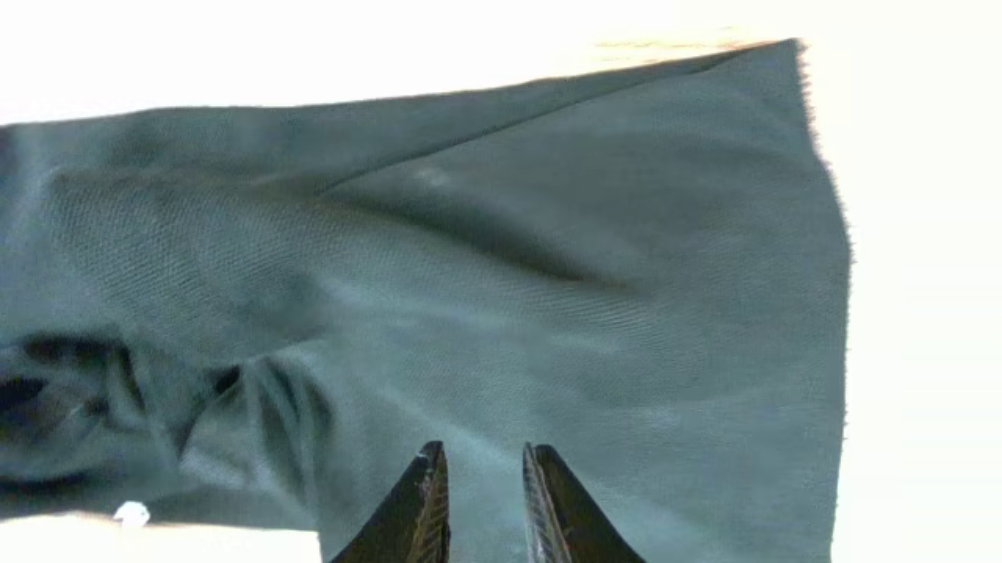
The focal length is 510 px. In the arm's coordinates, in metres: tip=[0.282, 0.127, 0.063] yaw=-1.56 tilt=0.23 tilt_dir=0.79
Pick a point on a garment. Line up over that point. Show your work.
Garment: pixel (498, 268)
Where the gripper would land: (533, 331)
Gap right in the image ≈ -0.011 m
Gap up in the image ≈ 0.021 m
Image right, in the arm's axes = (cos(yaw), sin(yaw)) = (cos(-1.56), sin(-1.56)) = (0.011, -1.000)
Image up, in the arm's axes = (-sin(yaw), cos(yaw)) = (1.000, 0.011)
Move = gap right · image right + gap up · image up = -0.011 · (0.011, -1.000) + 0.021 · (1.000, 0.011) = (0.021, 0.011) m
New position = tip + move = (0.282, 0.127) + (0.021, 0.011) = (0.303, 0.138) m
Length of the move = √(0.021² + 0.011²) = 0.024 m
Lined up before moving (within 0.02 m)? 0.024 ≥ 0.02, so no
